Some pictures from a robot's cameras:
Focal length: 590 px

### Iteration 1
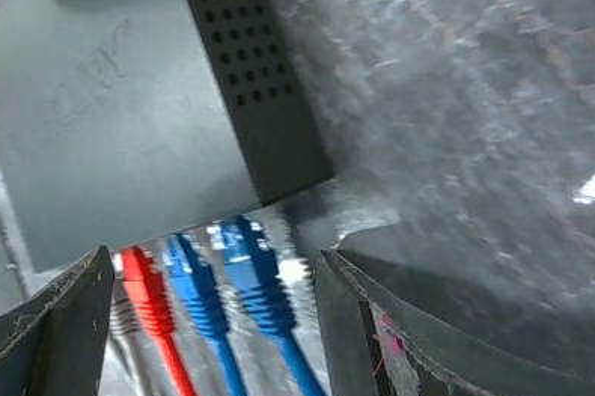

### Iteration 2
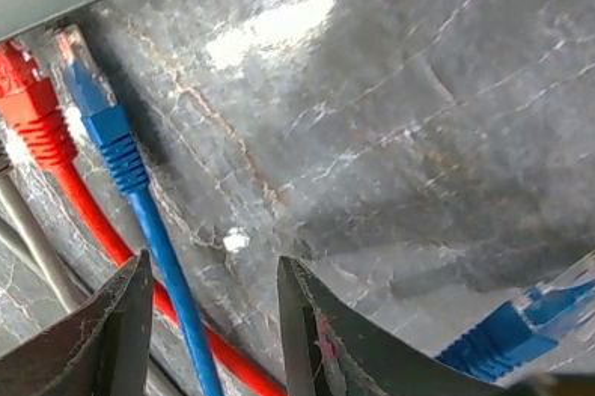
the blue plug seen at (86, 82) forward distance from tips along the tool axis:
3 centimetres
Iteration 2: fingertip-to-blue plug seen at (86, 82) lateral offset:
3 centimetres left
